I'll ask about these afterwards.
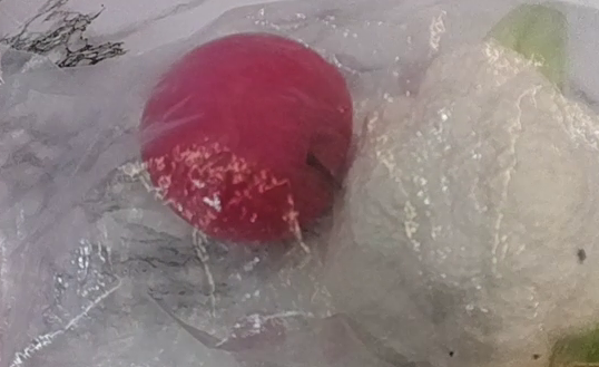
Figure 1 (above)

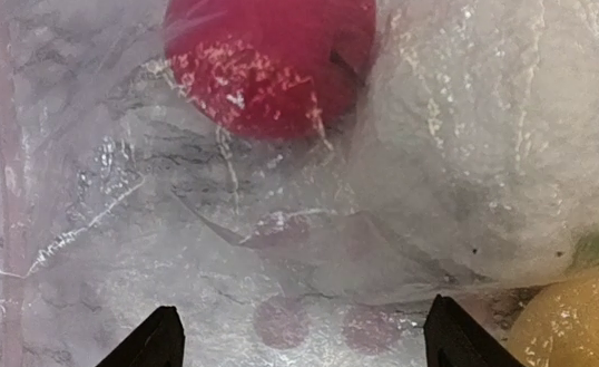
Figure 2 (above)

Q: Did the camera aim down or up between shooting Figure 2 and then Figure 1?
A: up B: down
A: A
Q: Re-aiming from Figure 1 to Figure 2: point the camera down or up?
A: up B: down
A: B
